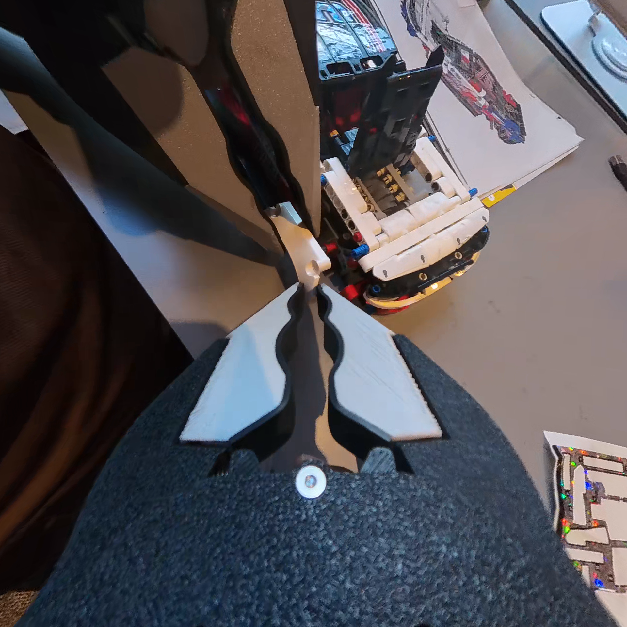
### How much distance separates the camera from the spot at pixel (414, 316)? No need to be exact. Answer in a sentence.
The spot at pixel (414, 316) has a depth from the camera of 20 cm.

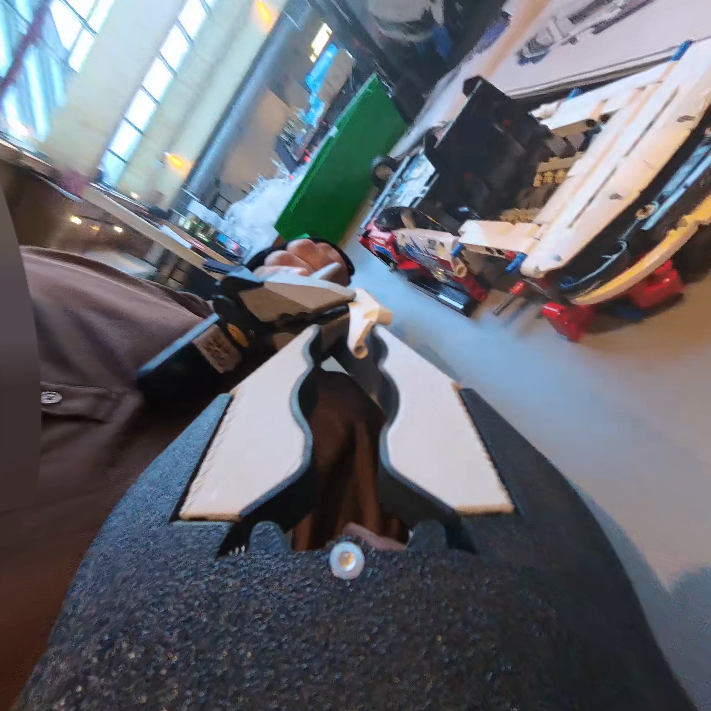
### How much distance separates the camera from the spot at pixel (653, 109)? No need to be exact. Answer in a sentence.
The spot at pixel (653, 109) has a depth from the camera of 13 cm.

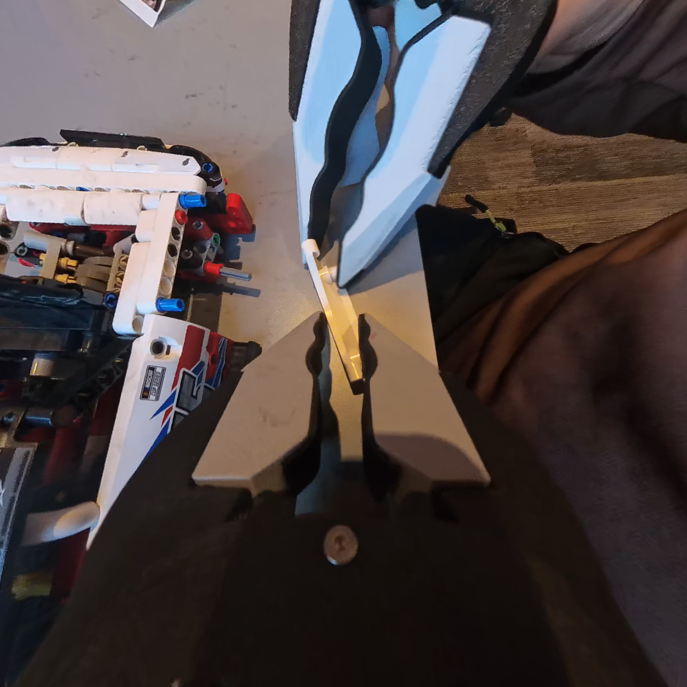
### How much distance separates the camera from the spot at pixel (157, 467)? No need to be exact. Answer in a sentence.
The spot at pixel (157, 467) has a depth from the camera of 7 cm.

